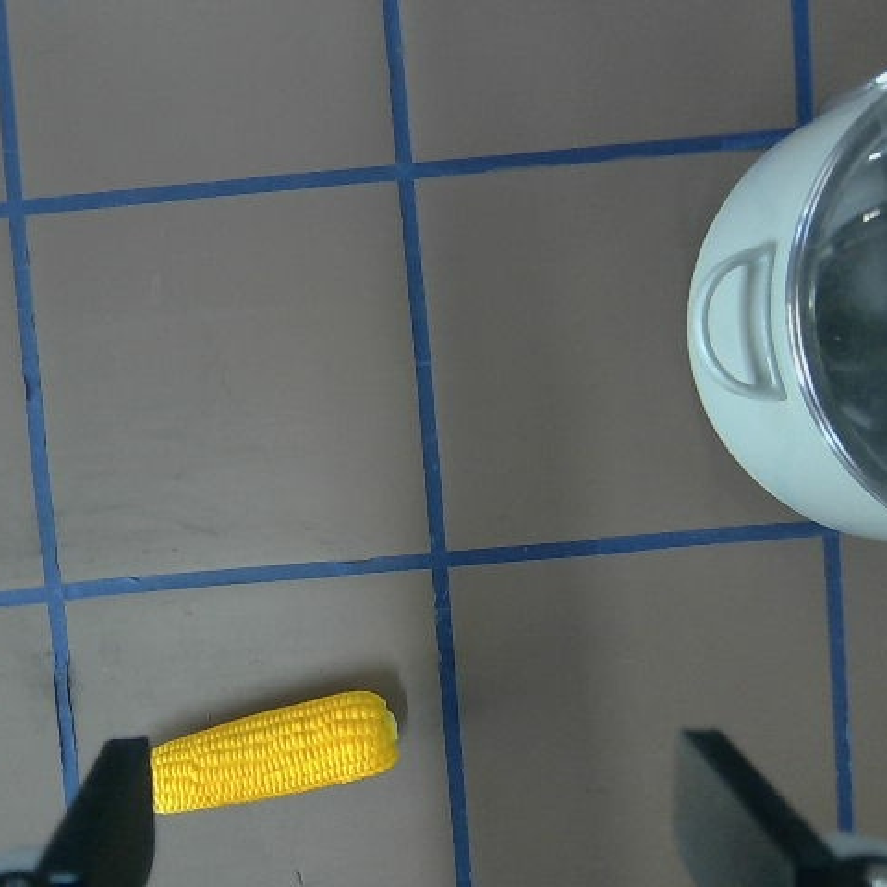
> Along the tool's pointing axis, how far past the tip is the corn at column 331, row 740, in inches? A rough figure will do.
12 inches ahead.
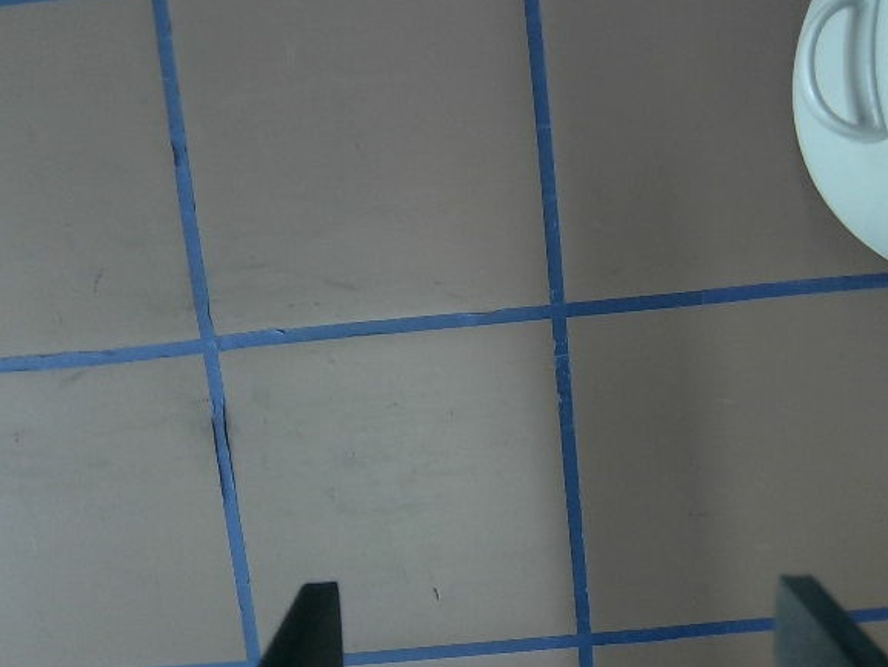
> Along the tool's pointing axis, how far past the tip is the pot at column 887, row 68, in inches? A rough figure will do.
8 inches ahead.
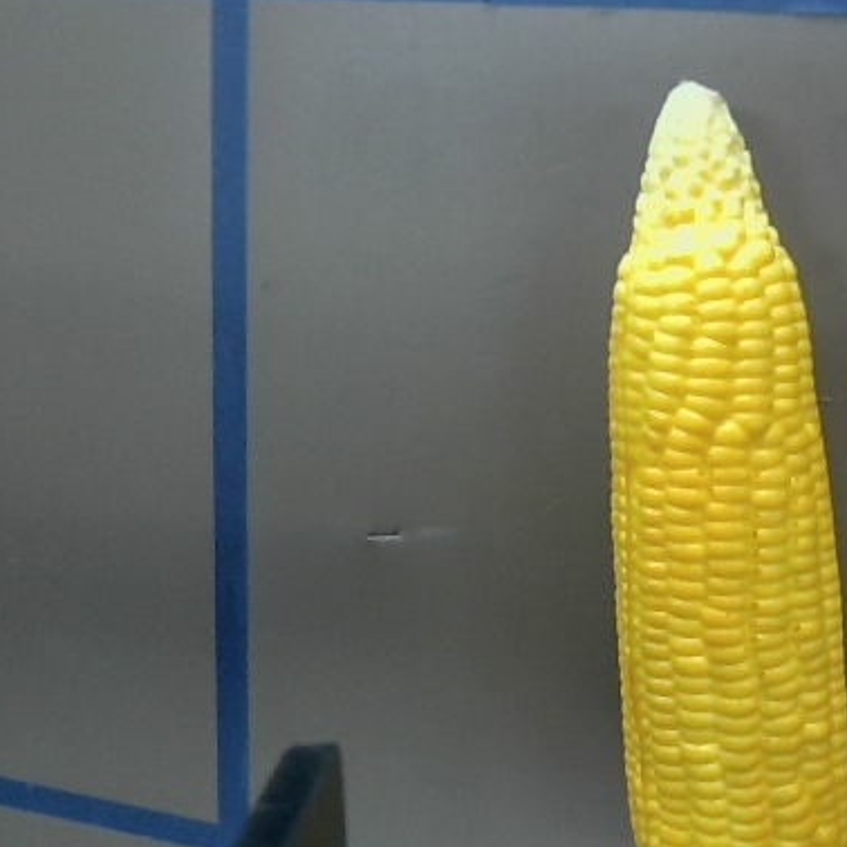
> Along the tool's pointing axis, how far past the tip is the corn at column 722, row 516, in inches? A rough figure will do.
2 inches ahead.
